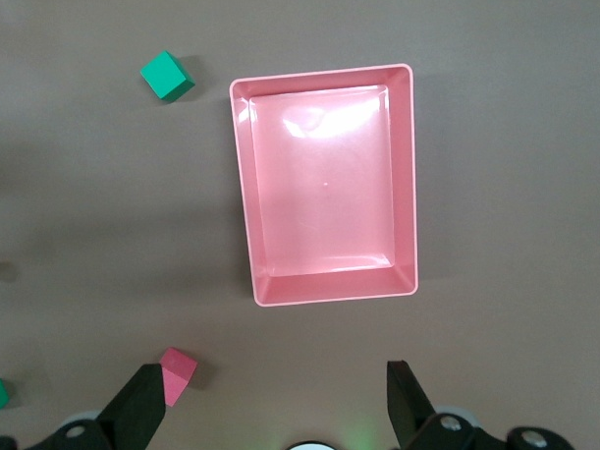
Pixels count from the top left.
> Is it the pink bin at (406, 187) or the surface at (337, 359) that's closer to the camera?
the pink bin at (406, 187)
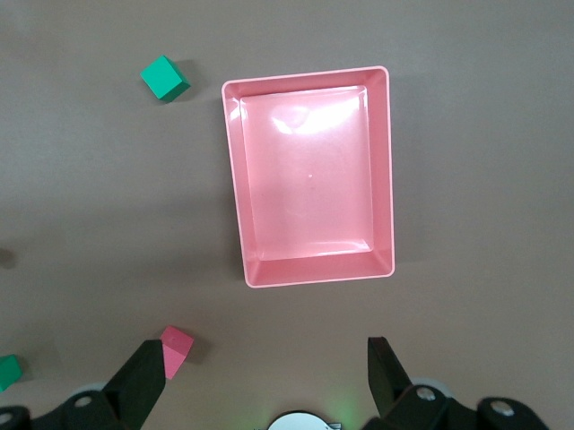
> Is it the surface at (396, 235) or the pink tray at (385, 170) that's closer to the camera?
the pink tray at (385, 170)
